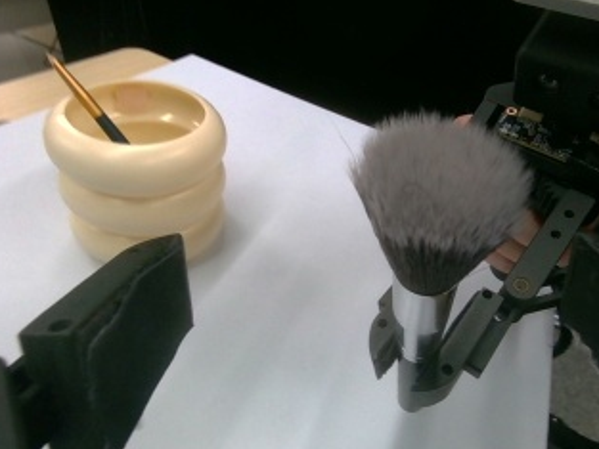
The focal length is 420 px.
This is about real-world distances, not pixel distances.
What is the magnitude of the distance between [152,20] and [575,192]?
1419 millimetres

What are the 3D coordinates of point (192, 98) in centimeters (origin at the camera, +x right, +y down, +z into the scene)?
(-7.1, -8.5, 28.4)

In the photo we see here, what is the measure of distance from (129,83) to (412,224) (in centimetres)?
26.7

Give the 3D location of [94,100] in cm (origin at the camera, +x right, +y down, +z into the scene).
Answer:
(-12.4, -7.6, 26.3)

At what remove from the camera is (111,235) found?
0.272 m

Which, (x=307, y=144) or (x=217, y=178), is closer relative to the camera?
(x=217, y=178)

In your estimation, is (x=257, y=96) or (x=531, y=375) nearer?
(x=531, y=375)

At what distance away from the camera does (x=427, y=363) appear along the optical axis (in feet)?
0.401

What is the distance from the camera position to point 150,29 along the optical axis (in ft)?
4.357

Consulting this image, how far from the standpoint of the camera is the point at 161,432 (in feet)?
0.725

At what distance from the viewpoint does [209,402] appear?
235 mm

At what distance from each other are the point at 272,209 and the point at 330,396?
6.63 inches

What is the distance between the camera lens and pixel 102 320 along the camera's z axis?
65mm

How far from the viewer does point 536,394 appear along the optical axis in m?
0.261

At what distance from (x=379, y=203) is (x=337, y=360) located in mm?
206

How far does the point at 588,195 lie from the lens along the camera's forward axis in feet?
0.465

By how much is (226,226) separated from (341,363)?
0.470 ft

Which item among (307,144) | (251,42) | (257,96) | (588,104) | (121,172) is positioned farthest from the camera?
(251,42)

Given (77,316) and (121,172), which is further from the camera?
(121,172)

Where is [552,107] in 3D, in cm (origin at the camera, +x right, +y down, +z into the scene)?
(9.5, -4.4, 14.8)

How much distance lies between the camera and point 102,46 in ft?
4.294

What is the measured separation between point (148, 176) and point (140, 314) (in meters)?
0.178

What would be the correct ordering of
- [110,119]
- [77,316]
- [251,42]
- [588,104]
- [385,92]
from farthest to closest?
[251,42], [385,92], [110,119], [588,104], [77,316]
